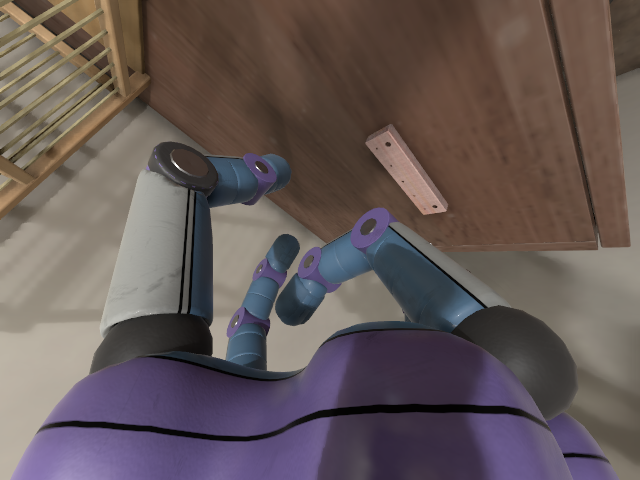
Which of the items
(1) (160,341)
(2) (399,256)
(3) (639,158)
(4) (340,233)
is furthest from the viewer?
(3) (639,158)

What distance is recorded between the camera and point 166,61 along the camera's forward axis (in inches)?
10.06

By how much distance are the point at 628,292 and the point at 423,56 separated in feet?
2.044

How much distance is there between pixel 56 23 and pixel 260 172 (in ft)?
1.305

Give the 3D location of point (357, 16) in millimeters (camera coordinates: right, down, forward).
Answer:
(25, -148, 152)

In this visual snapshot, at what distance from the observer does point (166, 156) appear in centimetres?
7.6

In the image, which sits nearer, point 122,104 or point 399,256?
point 399,256

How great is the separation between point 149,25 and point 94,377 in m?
0.324

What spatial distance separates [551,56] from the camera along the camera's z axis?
13.2cm

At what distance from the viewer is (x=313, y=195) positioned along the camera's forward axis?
372 mm

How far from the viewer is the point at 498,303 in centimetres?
5.5

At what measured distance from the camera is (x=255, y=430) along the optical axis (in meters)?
0.039

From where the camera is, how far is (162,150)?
0.077m

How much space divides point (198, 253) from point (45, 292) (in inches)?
14.45

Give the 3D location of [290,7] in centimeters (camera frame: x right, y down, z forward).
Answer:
(-2.1, -16.5, 16.3)

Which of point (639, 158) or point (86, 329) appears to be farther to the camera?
point (639, 158)

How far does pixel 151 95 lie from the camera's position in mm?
321

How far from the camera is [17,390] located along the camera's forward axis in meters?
0.260

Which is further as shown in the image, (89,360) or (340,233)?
(340,233)

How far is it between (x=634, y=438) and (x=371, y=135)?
604mm

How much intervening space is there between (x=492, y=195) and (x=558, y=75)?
0.363 ft

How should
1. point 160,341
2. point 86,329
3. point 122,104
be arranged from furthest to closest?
point 86,329
point 122,104
point 160,341

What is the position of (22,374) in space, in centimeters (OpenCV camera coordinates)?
(-33.9, 15.3, 26.2)
